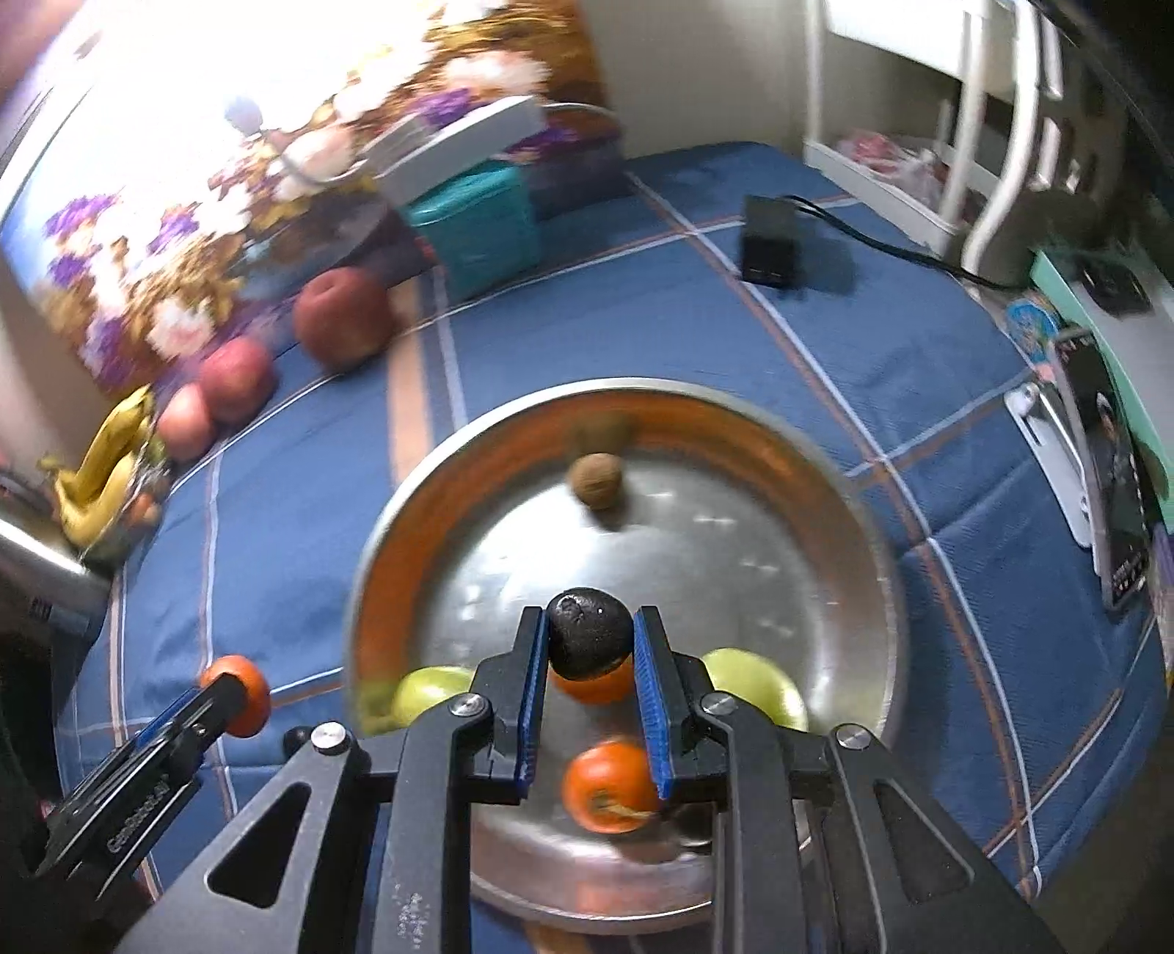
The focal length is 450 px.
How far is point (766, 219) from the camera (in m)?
0.231
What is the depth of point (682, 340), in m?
0.248
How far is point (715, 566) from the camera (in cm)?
19.2
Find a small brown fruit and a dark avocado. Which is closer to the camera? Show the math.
Small brown fruit: pixel (596, 475), depth ≈ 19.7 cm
Dark avocado: pixel (588, 621), depth ≈ 11.7 cm
Compare the depths: 11.7 < 19.7
Closer to the camera: dark avocado
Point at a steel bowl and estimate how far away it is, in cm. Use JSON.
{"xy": [735, 528], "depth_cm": 19.6}
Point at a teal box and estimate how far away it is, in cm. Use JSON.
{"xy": [475, 220], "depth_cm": 25.0}
